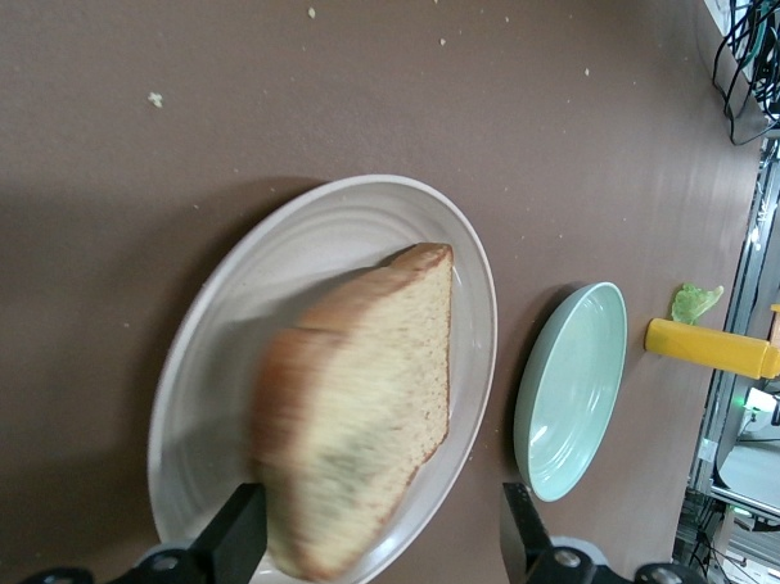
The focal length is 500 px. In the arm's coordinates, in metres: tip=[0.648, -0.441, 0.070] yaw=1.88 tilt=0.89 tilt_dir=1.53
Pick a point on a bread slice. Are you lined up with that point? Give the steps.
Bread slice: at (350, 413)
Going straight down, the gripper lands at: (339, 474)
Offset right in the picture ≈ 0.010 m
Offset up in the picture ≈ 0.019 m
Picture right, in the arm's axes = (cos(yaw), sin(yaw)) = (cos(1.88), sin(1.88)) = (-0.304, 0.953)
Picture up, in the arm's axes = (-sin(yaw), cos(yaw)) = (-0.953, -0.304)
Move = offset right * picture right + offset up * picture up = 0.010 * (-0.304, 0.953) + 0.019 * (-0.953, -0.304) = (-0.021, 0.004) m
Goal = tip + move = (0.648, -0.441) + (-0.021, 0.004) = (0.627, -0.437) m
Length of the move = sqrt((-0.021)^2 + 0.004^2) = 0.021 m
Lined up (within 0.02 m)? 0.021 >= 0.02, so no
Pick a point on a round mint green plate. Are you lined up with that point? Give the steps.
Round mint green plate: at (569, 385)
Going straight down, the gripper lands at: (339, 474)
Offset right in the picture ≈ 0.323 m
Offset up in the picture ≈ -0.119 m (as if seen from straight overhead; perspective puts the point's pixel above the landing spot)
Picture right, in the arm's axes = (cos(yaw), sin(yaw)) = (cos(1.88), sin(1.88)) = (-0.304, 0.953)
Picture up, in the arm's axes = (-sin(yaw), cos(yaw)) = (-0.953, -0.304)
Move = offset right * picture right + offset up * picture up = 0.323 * (-0.304, 0.953) + (-0.119) * (-0.953, -0.304) = (0.015, 0.344) m
Goal = tip + move = (0.648, -0.441) + (0.015, 0.344) = (0.663, -0.097) m
Length of the move = sqrt(0.015^2 + 0.344^2) = 0.344 m
Lined up (within 0.02 m)? 0.344 >= 0.02, so no
